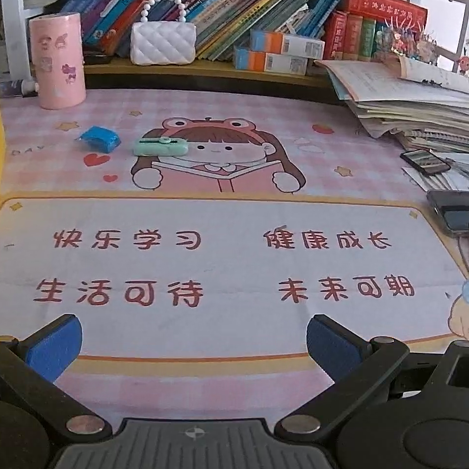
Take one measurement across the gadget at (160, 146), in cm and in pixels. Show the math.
Physical span ≈ 6.7 cm
Endpoints: (134, 146), (188, 146)
Span in pixels = 188 − 134 = 54 px
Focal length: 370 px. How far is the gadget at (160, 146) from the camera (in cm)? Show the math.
Depth = focal length × physical span ÷ span in pixels = 370 × 6.7 ÷ 54 = 45.9 cm
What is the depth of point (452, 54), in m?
0.593
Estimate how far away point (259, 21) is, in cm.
65.1
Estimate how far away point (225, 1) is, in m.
0.630
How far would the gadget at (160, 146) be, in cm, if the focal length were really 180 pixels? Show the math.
Depth = focal length × physical span ÷ span in pixels = 180 × 6.7 ÷ 54 = 22.3 cm
